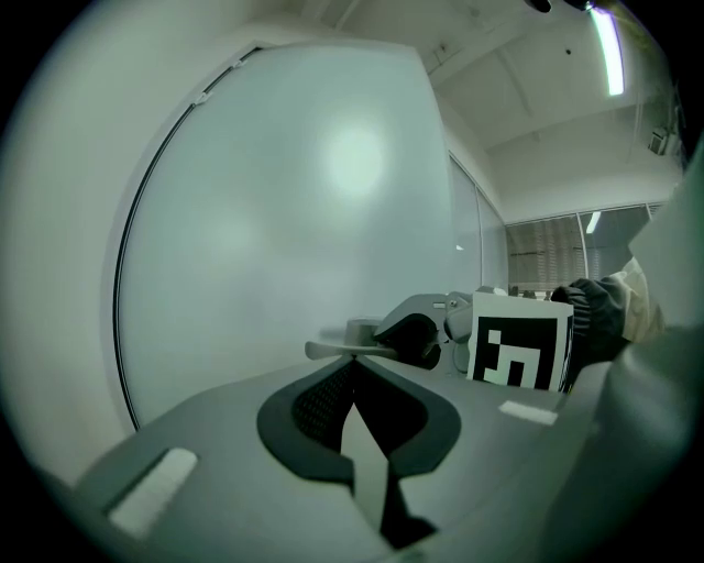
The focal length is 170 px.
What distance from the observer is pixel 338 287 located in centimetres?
60.0

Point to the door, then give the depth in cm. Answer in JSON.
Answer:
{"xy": [276, 221], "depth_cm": 49.5}

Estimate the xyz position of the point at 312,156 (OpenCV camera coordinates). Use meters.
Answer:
(-0.154, -0.477, 0.552)

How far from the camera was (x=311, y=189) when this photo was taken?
21.75 inches

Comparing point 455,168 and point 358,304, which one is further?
point 455,168

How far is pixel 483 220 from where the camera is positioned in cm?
138.0

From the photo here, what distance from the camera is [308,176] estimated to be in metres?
0.546

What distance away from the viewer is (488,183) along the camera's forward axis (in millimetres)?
1630

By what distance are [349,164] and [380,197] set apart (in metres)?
0.196

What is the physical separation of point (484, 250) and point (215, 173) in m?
1.961

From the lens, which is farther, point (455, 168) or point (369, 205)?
point (455, 168)

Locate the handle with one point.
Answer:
[352, 351]

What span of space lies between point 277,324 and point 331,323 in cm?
18.9

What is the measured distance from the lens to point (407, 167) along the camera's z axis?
78.7 centimetres

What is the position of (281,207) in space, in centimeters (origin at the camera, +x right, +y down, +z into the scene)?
(-23.7, -23.8, 50.0)

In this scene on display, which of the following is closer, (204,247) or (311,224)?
(204,247)

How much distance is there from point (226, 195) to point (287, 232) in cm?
23.5

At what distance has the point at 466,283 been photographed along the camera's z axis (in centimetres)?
110.8

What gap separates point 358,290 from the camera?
63.3 centimetres
